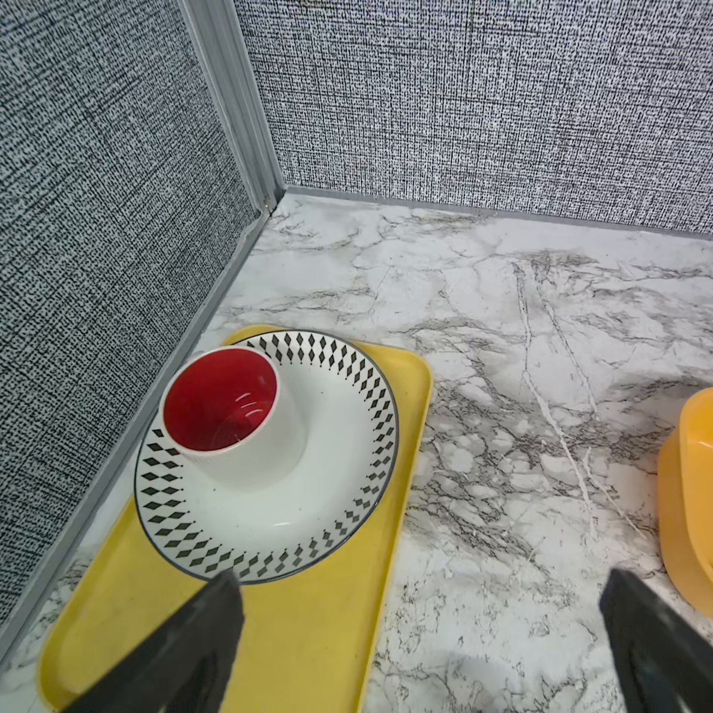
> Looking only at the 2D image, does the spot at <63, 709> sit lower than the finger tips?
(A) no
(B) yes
(B) yes
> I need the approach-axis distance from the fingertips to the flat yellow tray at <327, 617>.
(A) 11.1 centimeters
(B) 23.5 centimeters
(A) 11.1 centimeters
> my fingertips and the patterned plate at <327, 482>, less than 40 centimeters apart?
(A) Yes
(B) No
(A) Yes
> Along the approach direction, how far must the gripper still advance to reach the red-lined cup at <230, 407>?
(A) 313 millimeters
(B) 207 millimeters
(B) 207 millimeters
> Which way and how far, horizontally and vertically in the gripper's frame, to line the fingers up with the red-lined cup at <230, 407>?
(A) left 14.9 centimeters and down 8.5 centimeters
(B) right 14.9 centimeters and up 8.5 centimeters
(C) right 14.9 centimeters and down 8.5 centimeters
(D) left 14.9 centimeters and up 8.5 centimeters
(A) left 14.9 centimeters and down 8.5 centimeters
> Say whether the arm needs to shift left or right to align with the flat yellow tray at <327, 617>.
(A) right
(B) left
(B) left
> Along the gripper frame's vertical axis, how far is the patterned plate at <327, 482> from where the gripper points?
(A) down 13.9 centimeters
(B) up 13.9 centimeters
(A) down 13.9 centimeters
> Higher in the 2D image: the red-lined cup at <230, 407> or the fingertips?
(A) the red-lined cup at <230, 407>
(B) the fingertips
(A) the red-lined cup at <230, 407>
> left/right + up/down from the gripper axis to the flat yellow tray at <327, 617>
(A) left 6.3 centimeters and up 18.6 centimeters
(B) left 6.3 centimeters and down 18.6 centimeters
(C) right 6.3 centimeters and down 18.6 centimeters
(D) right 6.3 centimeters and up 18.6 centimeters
(B) left 6.3 centimeters and down 18.6 centimeters
